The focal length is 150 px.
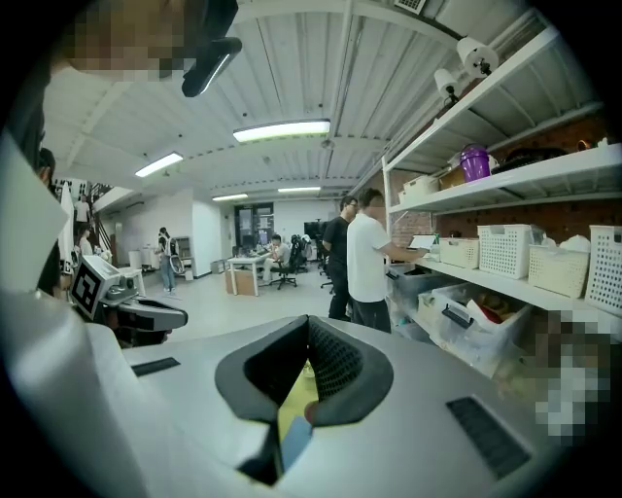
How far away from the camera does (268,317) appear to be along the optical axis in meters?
2.074

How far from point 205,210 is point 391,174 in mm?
5423

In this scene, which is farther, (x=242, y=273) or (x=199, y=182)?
(x=199, y=182)

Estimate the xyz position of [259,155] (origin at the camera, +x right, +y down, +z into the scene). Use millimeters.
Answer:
(-1002, -1815, 2602)

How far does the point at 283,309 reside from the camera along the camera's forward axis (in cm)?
232.1

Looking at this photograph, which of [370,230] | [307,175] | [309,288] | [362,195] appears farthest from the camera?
[307,175]

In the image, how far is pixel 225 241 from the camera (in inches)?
204.61

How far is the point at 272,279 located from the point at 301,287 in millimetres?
914

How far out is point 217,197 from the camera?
4.272m

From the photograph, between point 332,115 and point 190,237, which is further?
point 190,237

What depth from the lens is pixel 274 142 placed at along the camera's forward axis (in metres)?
2.360

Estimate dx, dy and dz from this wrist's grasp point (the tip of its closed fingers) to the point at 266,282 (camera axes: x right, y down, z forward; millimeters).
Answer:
(-1074, 885, 3440)

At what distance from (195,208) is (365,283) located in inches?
200.26

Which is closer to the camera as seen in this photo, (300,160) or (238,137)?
(238,137)

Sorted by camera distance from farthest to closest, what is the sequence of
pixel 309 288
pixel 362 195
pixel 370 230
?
1. pixel 309 288
2. pixel 362 195
3. pixel 370 230

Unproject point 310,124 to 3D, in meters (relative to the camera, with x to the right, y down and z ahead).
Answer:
(0.009, -1.439, 1.467)

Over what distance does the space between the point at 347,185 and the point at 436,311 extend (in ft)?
14.543

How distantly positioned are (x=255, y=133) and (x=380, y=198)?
170.4 centimetres

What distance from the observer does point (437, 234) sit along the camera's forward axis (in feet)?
2.629

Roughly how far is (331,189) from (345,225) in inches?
142.63

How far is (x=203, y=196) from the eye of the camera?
418.8 centimetres

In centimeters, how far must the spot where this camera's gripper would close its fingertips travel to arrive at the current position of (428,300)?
118.9

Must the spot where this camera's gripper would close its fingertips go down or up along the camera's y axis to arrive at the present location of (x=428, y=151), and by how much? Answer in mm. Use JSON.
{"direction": "up", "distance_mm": 799}

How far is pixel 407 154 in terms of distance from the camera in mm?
949

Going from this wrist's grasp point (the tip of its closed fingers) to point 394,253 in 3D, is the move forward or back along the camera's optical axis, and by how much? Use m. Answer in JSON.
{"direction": "forward", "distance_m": 0.769}

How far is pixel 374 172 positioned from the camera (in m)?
2.924

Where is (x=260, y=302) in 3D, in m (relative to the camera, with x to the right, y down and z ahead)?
(-0.917, 1.067, 2.581)
